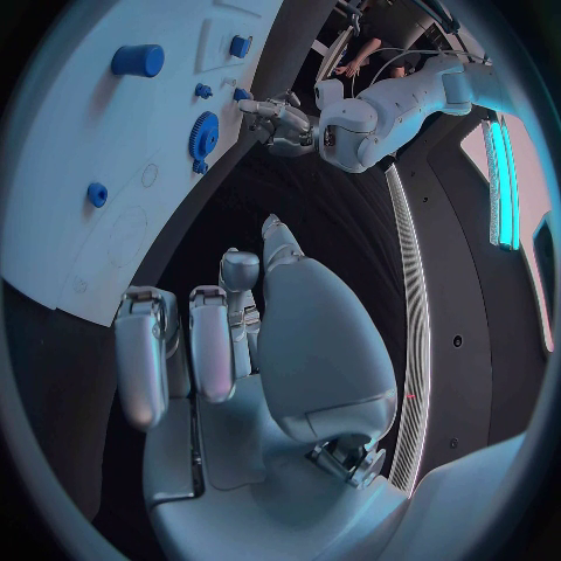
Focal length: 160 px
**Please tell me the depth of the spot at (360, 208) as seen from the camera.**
The camera is 120.3 cm from the spot at (360, 208).

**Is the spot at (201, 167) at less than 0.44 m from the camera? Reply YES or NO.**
YES

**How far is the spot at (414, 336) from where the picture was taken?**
Somewhere near 100.5 cm.

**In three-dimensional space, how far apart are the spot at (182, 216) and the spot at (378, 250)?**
Close to 136.0 cm.

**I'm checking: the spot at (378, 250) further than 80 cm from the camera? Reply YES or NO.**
YES

